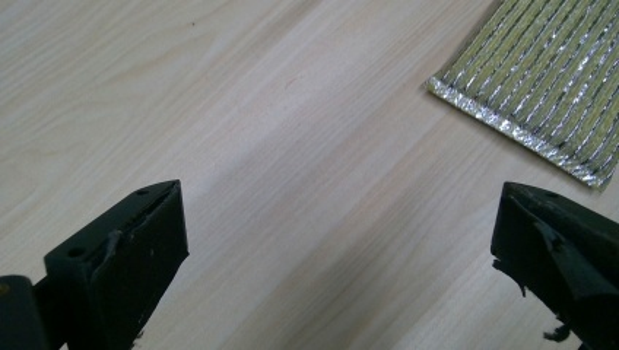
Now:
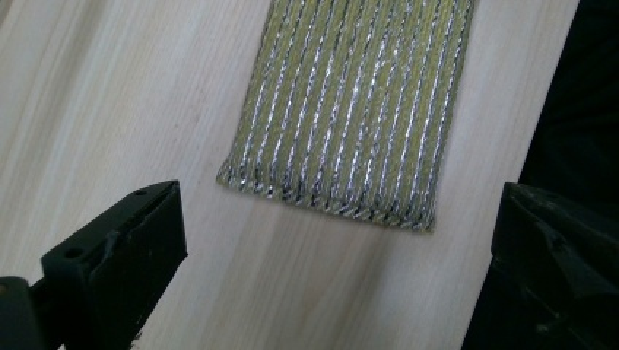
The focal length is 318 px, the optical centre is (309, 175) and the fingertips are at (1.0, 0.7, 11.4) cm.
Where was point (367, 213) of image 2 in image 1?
[547, 151]
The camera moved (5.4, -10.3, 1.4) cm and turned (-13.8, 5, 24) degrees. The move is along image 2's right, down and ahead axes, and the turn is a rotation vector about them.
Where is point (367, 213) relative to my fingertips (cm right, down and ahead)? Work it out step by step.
Match in image 1: (547, 151)
Lens distortion: small
Corrected for the turn = (547, 151) rotated by (13.8, -5, -24) degrees = (478, -17)
Shift in y = -17 - 213 = -230 px
Pixels from centre = -17 - 175 = -192 px
Depth = (focal length * move down - pixels from centre * move ahead) / shift = (318 * (-10.3) - (-192) * 1.4) / (-230) = (-3275.4 - (-268.8)) / (-230) = -3006.6 / (-230) = 13.1 cm
Right of the camera = (x - centre x) * depth / focal length = (367 - 309) * 13.1 / 318 = 2.4 cm
Down from the camera = (y - centre y) * depth / focal length = (213 - 175) * 13.1 / 318 = 1.6 cm
Offset = (right, down, depth) - fingertips = (2.4, 1.6, 13.1) - (1.0, 0.7, 11.4) = (1.4, 0.9, 1.7) cm
Between the fingers? maybe
